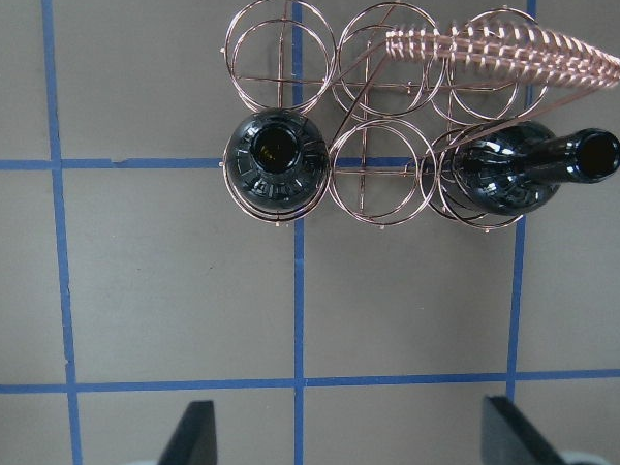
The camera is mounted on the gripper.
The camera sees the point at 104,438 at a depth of 52.7 centimeters.
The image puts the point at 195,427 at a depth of 12.9 centimeters.
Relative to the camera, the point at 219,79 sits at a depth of 48.0 centimeters.
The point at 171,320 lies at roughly 51.1 centimeters from the camera.
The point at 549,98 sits 49.8 centimeters from the camera.
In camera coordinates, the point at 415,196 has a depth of 50.4 centimeters.
